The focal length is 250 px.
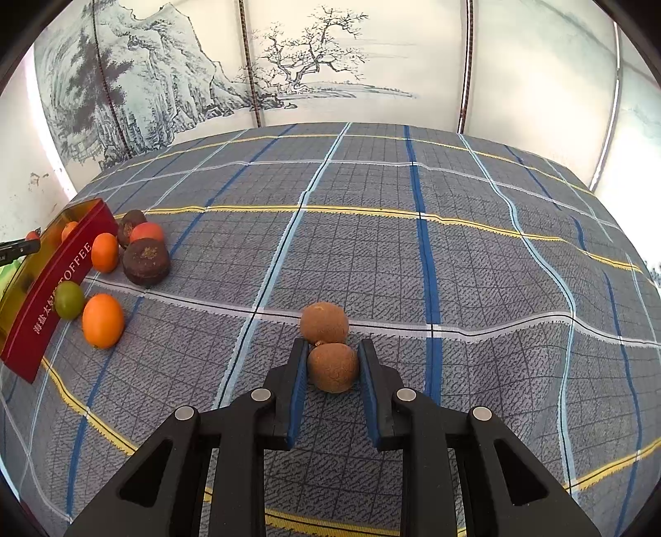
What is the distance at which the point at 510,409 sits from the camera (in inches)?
3.27

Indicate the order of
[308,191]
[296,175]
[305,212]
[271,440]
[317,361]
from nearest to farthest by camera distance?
[271,440], [317,361], [305,212], [308,191], [296,175]

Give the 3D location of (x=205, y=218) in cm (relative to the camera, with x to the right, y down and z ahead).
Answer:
(-12.2, -6.0, 22.0)

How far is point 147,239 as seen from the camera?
166mm

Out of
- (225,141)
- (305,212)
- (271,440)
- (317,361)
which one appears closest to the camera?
(271,440)

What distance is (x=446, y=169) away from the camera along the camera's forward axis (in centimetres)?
26.5

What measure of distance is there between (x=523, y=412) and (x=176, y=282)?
230 mm

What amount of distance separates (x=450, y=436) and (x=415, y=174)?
0.259 m

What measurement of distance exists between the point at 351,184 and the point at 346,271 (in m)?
0.118

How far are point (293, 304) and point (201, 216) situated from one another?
149 mm

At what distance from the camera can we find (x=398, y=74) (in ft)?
1.304

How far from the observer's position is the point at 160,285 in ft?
0.548

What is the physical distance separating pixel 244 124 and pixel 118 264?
52.3cm

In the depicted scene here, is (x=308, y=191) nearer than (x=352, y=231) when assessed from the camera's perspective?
No

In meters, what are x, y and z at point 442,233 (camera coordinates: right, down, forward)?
(0.087, -0.037, 0.186)

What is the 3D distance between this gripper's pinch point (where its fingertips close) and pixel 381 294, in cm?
4.6

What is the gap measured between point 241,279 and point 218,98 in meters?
0.604

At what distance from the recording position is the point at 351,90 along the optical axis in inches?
17.57

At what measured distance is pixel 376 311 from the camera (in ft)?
0.471

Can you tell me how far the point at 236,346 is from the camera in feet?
0.436

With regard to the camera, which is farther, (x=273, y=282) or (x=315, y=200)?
(x=315, y=200)

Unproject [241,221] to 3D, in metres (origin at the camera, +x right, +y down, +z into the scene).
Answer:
(-0.079, -0.052, 0.211)

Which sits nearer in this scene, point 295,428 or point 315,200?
point 295,428

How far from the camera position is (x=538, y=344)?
9.8 centimetres

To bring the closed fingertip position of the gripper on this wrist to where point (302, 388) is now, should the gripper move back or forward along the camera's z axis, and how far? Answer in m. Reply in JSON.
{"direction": "back", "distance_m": 0.037}

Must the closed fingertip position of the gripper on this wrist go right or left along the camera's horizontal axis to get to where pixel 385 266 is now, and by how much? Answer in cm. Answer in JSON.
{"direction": "right", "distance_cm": 3.5}

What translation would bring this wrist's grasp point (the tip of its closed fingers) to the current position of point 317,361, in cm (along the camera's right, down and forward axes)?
(-0.7, -0.1, -2.3)
